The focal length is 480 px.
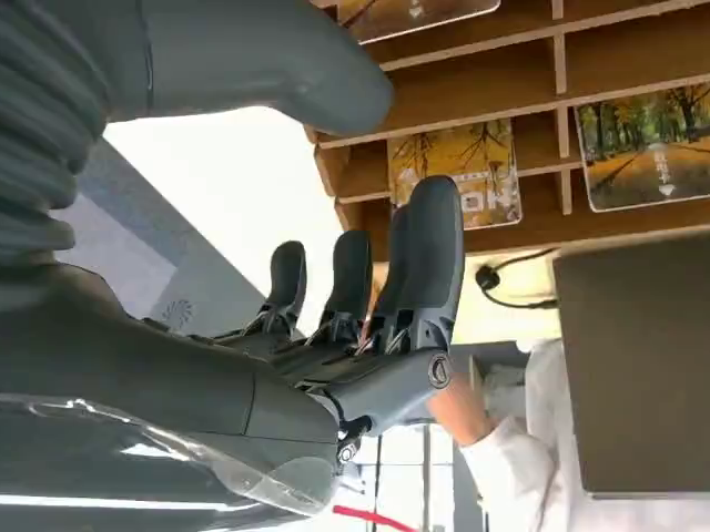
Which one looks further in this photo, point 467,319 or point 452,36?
point 467,319

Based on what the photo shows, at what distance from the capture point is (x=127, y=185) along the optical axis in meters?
1.641

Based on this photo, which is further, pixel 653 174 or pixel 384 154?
pixel 384 154

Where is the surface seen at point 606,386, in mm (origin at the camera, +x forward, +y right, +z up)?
(293, 161, -77)

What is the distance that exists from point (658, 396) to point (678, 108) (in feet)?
0.600

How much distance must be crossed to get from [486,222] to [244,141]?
22.9cm

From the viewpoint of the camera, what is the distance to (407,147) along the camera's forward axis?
19.9cm

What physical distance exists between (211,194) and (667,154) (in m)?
0.338

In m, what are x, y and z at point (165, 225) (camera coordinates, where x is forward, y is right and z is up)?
(1.816, -0.688, 0.148)

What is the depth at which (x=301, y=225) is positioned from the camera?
0.437 meters

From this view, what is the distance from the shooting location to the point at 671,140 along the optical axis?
6.60 inches

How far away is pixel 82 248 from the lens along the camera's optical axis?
201.1 cm

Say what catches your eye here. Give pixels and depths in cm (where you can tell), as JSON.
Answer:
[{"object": "autumn-picture card", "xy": [455, 166]}, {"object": "rack", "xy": [643, 55], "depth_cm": 16.5}]

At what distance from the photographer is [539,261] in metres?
0.454

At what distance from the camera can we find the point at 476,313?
0.557m

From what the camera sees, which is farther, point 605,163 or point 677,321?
point 677,321

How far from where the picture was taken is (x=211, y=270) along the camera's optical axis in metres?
1.336

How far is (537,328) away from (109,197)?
158.1cm
